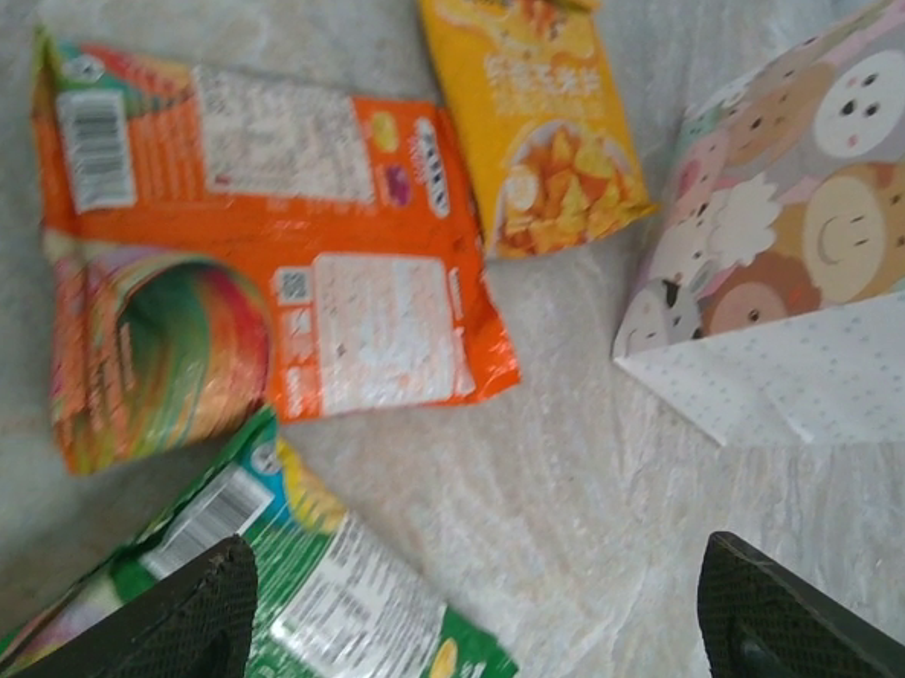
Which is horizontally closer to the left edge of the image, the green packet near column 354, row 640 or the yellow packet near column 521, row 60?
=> the green packet
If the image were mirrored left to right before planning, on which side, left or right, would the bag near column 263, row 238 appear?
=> right
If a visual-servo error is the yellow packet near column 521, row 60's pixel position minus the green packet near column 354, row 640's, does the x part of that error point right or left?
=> right
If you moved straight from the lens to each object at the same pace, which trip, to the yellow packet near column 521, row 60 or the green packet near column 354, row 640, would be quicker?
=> the green packet
